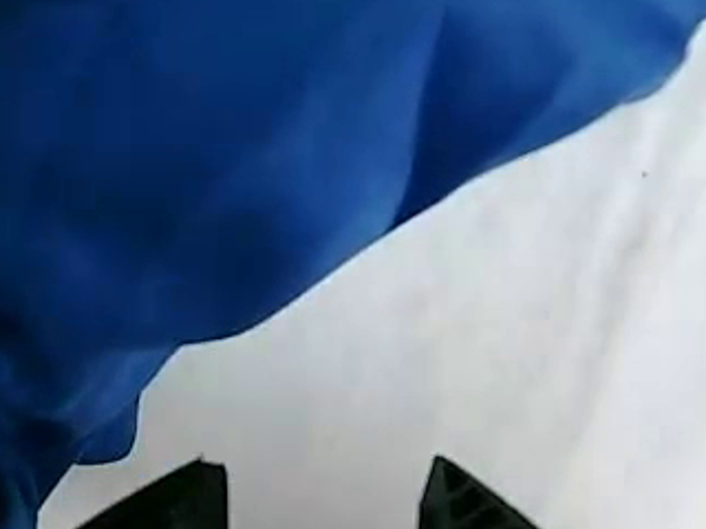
If I'm looking through this camera, how far away is the surface at [362, 287]? Answer: 17.9 centimeters.
If you measured from the camera, would the surface at [702, 5] or the surface at [71, 430] be closer? Answer: The surface at [702, 5].
What's the camera depth reading for the surface at [446, 435]? Answer: 19.2 centimeters.
How far is the surface at [312, 212] from where the picture was taken? Answer: 12.1 centimeters.
Work out which of the surface at [179, 80] and the surface at [559, 481] is closer to the camera. Answer: The surface at [179, 80].
distance the surface at [702, 5] and the surface at [312, 212] Answer: 4.8 centimeters.
